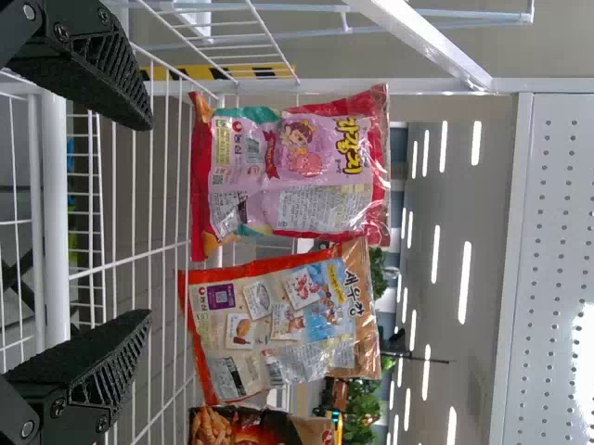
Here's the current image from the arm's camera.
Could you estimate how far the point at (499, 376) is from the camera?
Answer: 0.417 metres
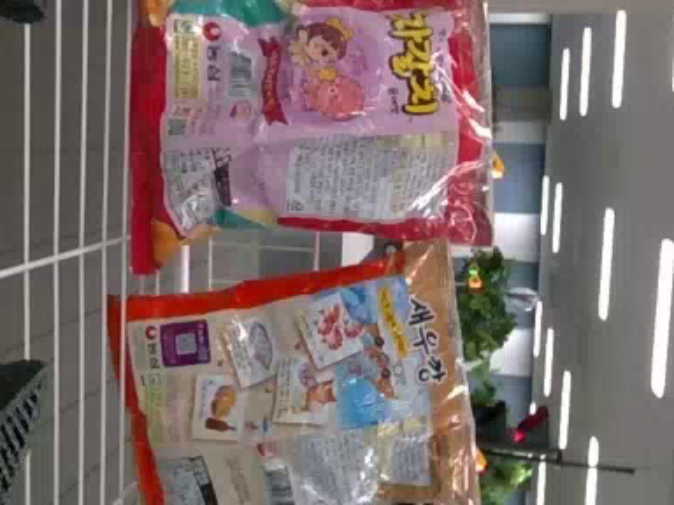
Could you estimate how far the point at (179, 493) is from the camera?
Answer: 0.431 metres
